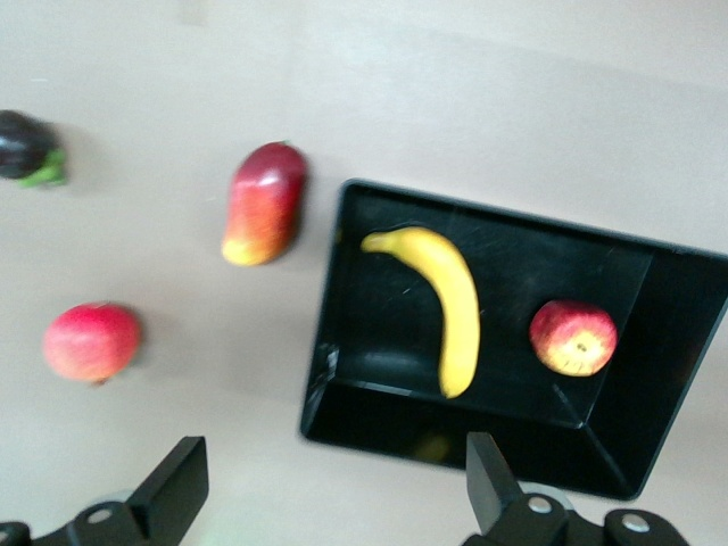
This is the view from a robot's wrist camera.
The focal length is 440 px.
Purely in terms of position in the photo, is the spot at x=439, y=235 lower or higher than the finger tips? Higher
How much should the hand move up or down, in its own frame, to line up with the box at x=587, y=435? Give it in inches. Down by 5.4 in
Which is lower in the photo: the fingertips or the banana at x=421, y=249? The fingertips
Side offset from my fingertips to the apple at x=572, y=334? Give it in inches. Right by 7.6 in
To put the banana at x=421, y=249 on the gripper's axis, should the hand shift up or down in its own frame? Up
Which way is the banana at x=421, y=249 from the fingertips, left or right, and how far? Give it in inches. Right by 2.3 in
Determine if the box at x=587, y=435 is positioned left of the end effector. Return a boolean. False
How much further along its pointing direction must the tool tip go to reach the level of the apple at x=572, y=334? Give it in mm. 230 mm
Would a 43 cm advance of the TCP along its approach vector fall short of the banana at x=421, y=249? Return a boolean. False
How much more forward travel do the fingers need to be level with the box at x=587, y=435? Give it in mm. 307 mm
